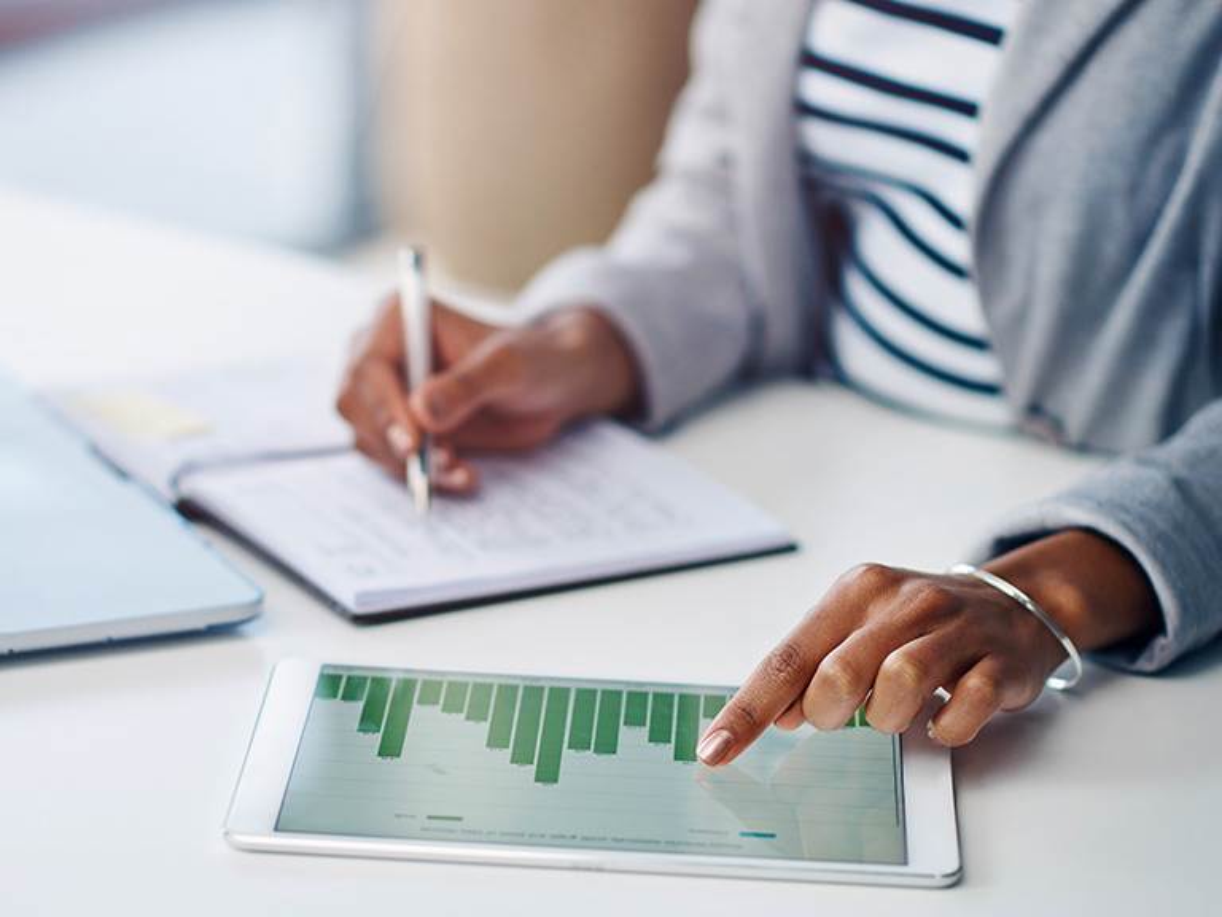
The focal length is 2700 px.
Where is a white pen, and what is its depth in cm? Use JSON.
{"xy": [416, 360], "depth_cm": 114.5}
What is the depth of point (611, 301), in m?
1.205
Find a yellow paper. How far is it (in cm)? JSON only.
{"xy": [143, 416], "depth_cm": 114.9}
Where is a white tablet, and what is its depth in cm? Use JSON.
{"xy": [583, 782], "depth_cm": 88.8}
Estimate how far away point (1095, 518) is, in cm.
98.0
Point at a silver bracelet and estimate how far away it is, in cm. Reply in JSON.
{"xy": [1038, 613], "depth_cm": 95.0}
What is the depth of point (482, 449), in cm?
115.0
